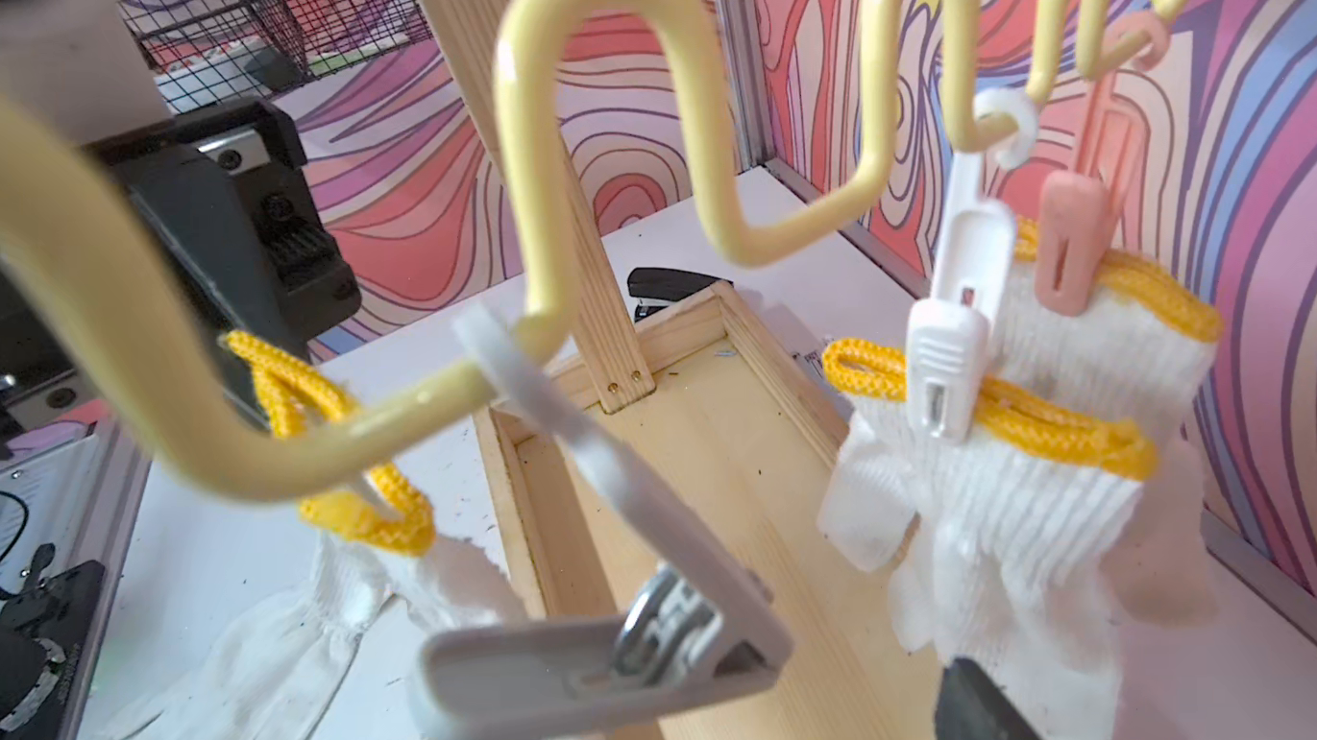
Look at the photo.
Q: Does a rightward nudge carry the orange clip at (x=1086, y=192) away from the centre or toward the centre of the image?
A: Away from the centre.
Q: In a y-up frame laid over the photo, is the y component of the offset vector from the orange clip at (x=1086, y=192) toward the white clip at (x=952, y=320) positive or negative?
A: Negative.
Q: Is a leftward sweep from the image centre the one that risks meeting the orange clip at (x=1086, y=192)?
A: No.
